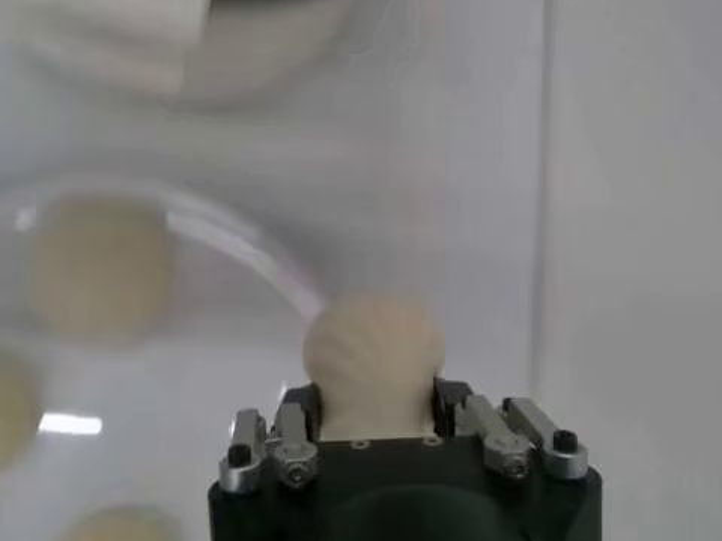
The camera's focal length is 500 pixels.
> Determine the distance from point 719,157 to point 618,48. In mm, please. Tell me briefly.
Taking depth into account, point 719,157 and point 618,48 are 178 mm apart.
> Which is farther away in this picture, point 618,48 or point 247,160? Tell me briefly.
Of the pair point 618,48 and point 247,160, the one farther out is point 618,48.
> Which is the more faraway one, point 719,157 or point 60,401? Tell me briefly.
Checking point 719,157 against point 60,401, the farther from the camera turns out to be point 719,157.
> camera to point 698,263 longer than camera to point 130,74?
yes
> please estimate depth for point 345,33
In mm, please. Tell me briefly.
The depth of point 345,33 is 397 mm.
